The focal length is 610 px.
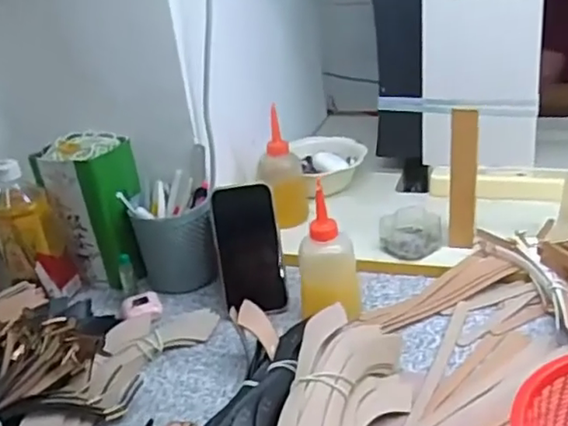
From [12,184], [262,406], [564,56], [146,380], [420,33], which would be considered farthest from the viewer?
[564,56]

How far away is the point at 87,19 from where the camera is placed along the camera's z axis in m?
0.826

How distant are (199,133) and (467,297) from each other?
368mm

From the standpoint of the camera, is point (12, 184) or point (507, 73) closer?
point (12, 184)

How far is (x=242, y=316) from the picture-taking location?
61.6 centimetres

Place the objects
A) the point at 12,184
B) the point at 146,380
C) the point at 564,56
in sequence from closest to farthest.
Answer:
the point at 146,380
the point at 12,184
the point at 564,56

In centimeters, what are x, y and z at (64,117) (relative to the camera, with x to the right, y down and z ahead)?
(-30.2, -13.1, 86.2)

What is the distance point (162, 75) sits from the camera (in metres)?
0.859

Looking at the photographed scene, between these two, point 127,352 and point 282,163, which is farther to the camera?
point 282,163

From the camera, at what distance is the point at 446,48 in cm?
85.0

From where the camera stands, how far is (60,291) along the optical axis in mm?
747

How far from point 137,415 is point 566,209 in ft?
1.692

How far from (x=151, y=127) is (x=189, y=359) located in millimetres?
377

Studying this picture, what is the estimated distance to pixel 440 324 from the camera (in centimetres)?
63.5

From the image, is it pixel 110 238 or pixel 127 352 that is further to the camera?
pixel 110 238

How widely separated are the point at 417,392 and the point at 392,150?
0.459 metres

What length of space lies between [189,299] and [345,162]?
1.058 ft

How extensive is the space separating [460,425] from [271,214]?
0.304 m

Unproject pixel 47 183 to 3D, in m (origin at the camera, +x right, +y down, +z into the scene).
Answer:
(-0.280, -0.035, 0.743)

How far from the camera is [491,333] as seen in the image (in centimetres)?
61.0

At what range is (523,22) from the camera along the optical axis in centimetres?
80.7

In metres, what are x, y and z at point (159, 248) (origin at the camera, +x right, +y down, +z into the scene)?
(-0.147, 0.042, 0.735)

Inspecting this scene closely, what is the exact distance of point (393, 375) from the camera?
0.564 m
